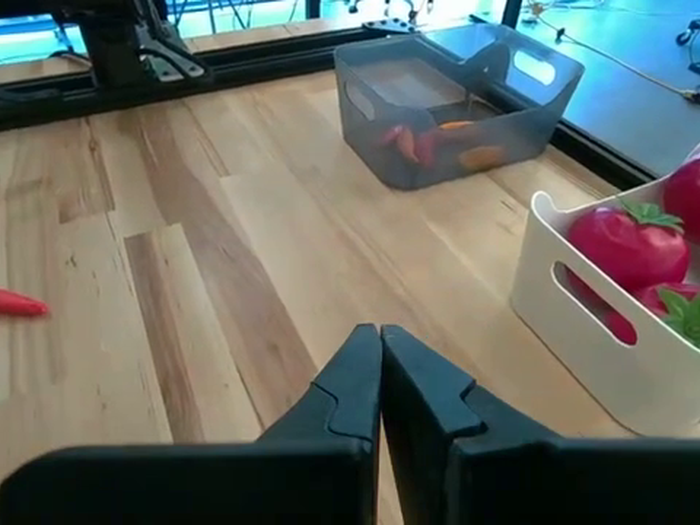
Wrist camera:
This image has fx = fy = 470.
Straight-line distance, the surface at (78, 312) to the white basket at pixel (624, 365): 33 centimetres.
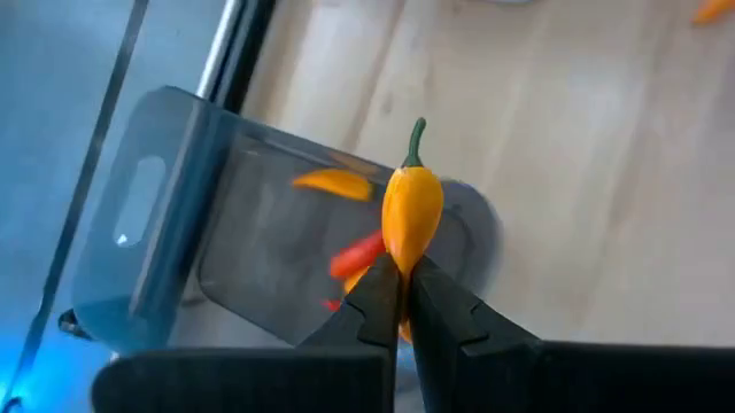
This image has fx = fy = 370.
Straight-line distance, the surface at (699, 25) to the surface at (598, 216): 11 centimetres.
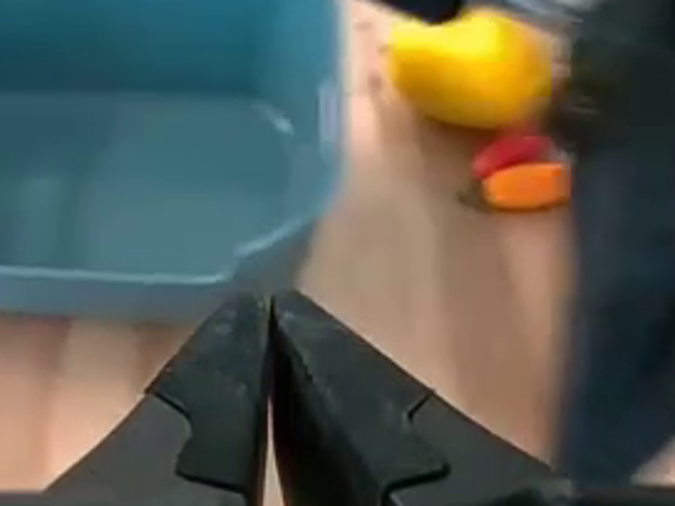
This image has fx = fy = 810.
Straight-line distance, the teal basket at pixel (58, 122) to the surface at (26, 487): 16 centimetres.
